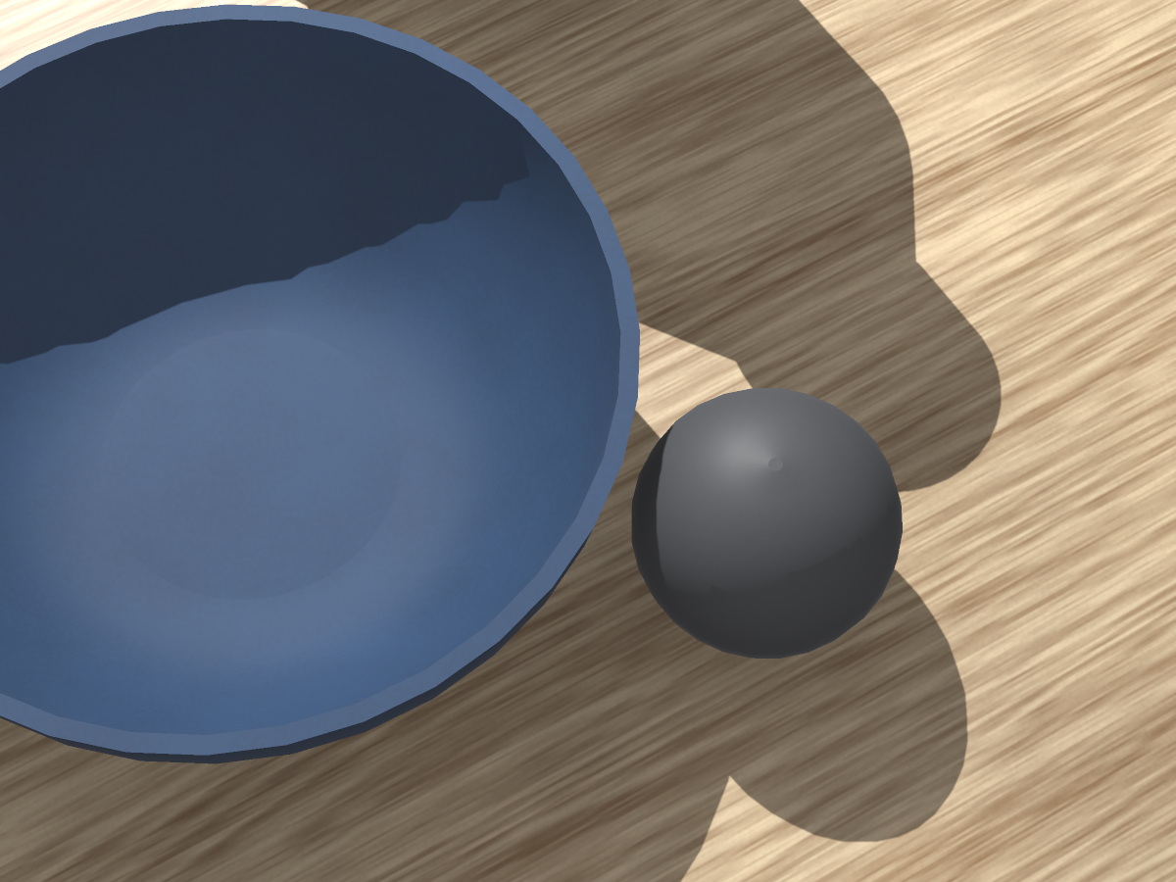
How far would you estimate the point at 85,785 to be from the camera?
368 mm

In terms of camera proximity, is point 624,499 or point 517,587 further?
point 624,499

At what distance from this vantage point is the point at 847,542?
1.135ft

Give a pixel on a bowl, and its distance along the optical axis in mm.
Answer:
(286, 379), 395 mm

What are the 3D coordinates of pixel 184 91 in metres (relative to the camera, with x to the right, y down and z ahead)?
(-0.068, -0.059, 0.390)

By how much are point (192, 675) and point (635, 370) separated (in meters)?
0.087

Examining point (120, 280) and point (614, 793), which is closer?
point (614, 793)

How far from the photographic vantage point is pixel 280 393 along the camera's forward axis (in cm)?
39.4

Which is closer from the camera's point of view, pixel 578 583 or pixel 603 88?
pixel 578 583

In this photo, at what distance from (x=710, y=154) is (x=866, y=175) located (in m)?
0.029

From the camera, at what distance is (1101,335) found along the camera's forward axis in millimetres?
404

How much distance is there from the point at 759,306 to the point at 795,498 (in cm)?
7.1

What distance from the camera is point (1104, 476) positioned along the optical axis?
1.285 ft

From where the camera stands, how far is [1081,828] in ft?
1.197

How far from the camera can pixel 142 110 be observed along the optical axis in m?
0.391

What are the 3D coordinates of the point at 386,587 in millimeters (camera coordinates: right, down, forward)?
(-33, 24, 378)

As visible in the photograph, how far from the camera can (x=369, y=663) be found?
0.364m
